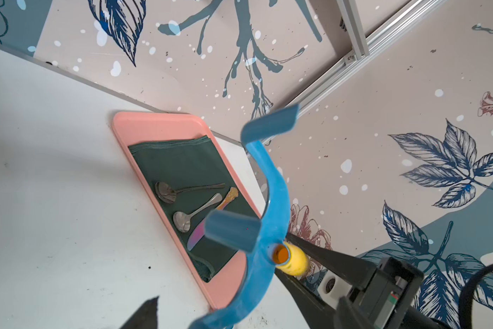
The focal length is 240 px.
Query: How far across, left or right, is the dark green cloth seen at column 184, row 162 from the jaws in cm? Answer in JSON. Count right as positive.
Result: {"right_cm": -12.6}
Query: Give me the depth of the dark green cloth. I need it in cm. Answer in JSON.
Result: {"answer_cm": 48.1}
